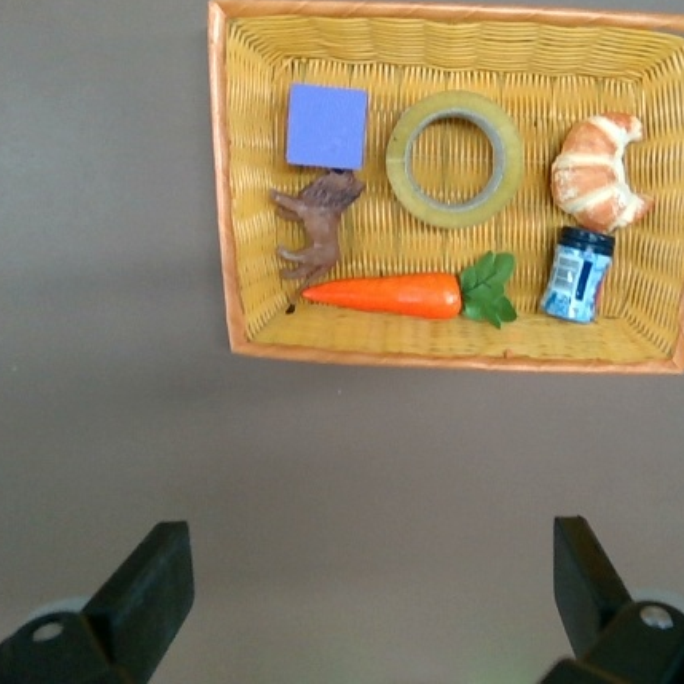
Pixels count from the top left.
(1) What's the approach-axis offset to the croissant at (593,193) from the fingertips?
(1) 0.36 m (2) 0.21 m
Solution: (1)
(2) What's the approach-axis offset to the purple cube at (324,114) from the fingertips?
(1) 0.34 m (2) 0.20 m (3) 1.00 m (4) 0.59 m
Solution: (1)
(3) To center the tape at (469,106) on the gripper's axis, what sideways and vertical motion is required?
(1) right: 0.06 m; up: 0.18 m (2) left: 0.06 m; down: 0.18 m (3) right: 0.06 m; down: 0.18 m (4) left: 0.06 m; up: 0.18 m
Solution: (1)
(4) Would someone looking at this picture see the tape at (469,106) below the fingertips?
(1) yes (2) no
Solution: (2)
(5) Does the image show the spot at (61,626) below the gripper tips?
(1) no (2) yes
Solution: (2)
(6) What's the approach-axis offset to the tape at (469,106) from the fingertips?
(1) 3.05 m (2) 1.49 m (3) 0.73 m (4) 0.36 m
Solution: (4)
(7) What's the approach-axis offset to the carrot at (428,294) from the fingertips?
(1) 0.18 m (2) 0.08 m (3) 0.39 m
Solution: (3)
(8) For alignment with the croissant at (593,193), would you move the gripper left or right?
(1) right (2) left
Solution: (1)
